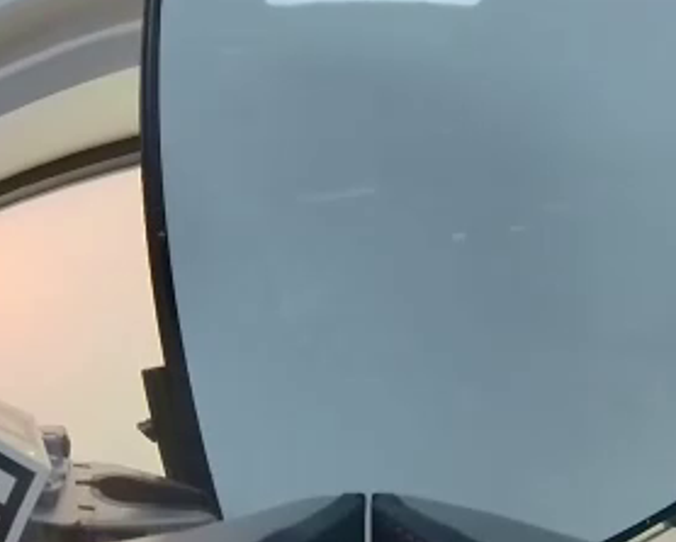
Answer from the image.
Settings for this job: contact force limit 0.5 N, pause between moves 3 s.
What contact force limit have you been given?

My contact force limit is 0.5 N.

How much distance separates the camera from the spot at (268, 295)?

approx. 0.325 metres

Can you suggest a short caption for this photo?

Wrist view of a smooth, dark-edged panel

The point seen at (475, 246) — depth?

approx. 0.342 metres

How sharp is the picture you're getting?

Rather soft and low in detail

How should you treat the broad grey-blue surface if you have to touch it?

Touch it lightly and avoid dragging hard parts across it, so it doesn't get scratched.

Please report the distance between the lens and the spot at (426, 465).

approx. 0.310 metres

